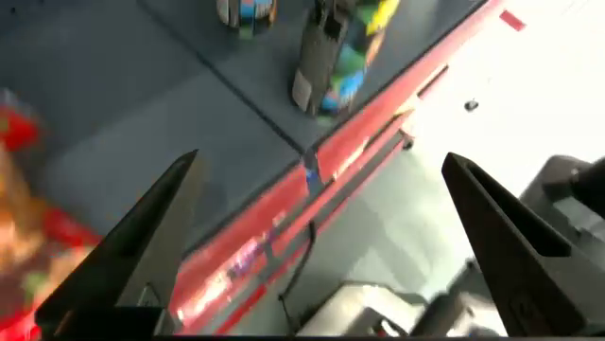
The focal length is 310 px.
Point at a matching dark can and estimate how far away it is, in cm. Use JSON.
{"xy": [345, 29], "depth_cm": 23.1}
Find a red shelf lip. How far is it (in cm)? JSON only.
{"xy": [338, 147], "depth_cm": 33.1}
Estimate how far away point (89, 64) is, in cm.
30.4
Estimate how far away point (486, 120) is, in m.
1.706
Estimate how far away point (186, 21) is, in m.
0.353
